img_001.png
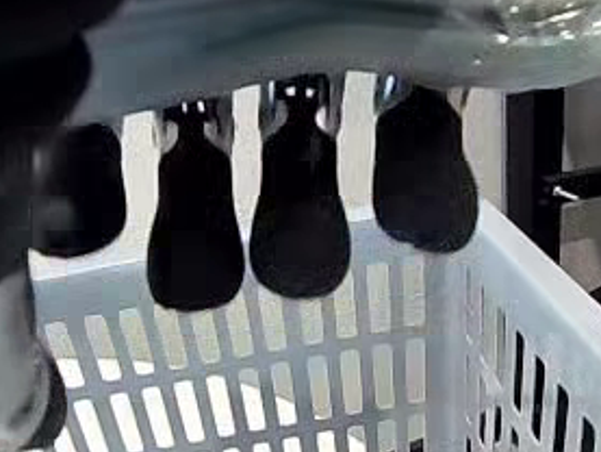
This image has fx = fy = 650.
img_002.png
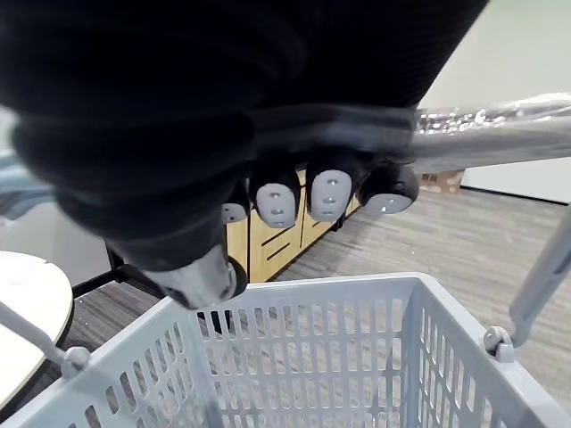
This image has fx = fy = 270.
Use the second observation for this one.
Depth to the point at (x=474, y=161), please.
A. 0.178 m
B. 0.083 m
B
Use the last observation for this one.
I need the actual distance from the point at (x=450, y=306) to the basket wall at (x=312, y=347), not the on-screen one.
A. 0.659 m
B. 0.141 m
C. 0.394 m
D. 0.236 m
B
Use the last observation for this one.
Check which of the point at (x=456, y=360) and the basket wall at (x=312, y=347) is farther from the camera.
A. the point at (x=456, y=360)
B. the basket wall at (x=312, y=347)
B
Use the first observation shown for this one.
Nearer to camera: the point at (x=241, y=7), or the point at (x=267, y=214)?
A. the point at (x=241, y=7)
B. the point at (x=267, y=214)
A
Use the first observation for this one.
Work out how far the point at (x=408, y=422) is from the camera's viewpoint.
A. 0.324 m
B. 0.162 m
A
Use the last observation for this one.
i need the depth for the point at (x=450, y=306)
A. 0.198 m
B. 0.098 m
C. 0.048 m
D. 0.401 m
A
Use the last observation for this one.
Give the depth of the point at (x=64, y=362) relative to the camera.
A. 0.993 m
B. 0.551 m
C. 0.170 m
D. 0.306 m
C
